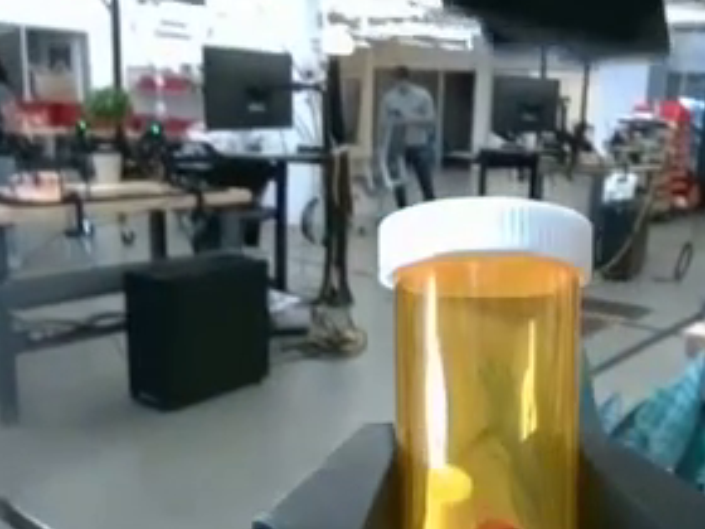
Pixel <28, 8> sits 5.04 m from the camera.
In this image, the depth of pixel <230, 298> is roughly 3.65 m.
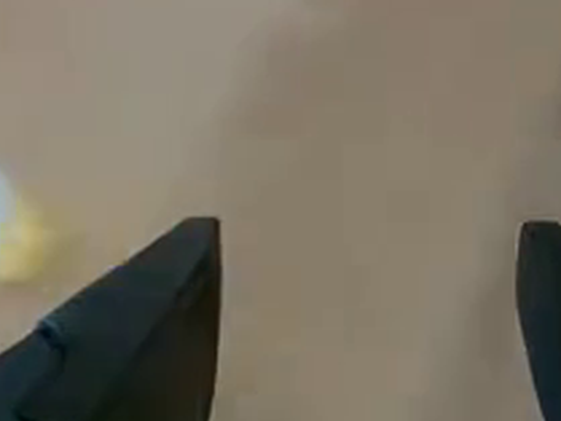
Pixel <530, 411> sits 0.23 m from the camera.
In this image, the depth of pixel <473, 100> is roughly 0.24 m.
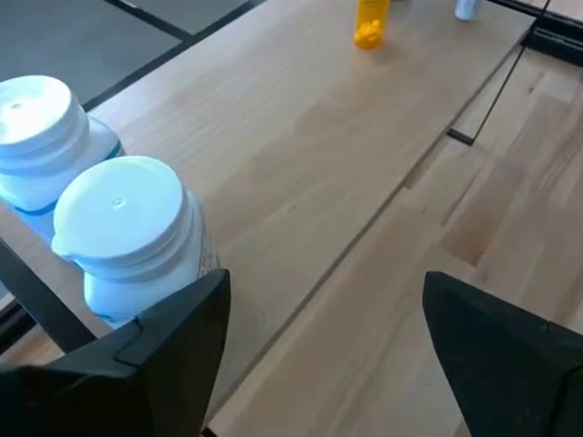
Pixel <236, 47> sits 0.31 m from the camera.
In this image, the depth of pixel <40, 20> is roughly 2.19 m.
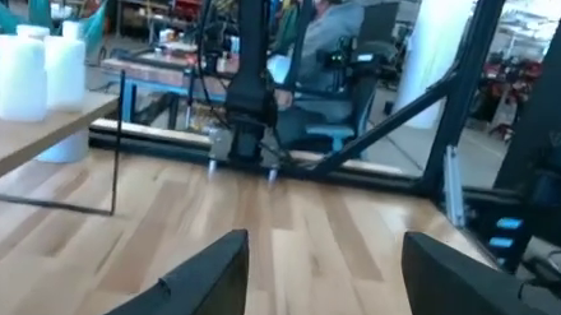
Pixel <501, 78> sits 4.48 m from the camera.
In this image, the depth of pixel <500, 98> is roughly 4.55 m.
